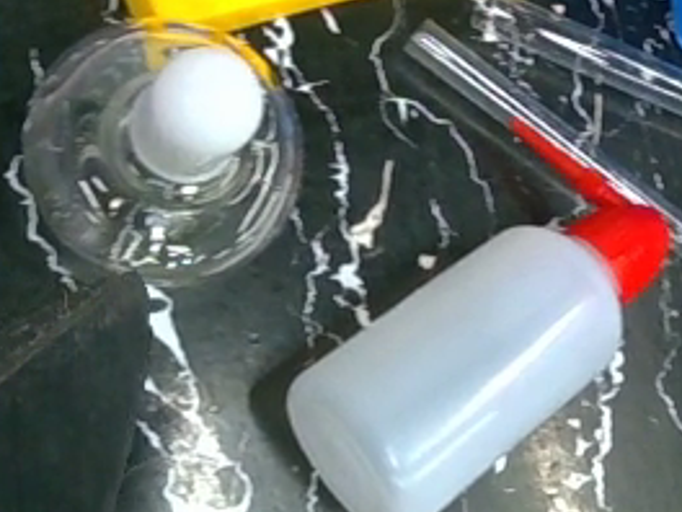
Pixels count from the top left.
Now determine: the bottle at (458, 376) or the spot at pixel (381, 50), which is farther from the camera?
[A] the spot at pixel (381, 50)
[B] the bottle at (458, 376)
[A]
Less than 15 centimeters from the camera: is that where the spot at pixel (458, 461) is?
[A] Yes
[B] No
[B]
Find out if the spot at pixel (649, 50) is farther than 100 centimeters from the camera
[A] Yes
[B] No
[B]
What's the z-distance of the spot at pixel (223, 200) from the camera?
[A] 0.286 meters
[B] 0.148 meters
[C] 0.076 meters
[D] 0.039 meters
[A]
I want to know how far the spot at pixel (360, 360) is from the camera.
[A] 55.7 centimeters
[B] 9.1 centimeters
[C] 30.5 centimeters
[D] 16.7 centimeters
[C]
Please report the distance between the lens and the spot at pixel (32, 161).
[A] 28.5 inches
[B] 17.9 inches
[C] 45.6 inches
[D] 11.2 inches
[D]
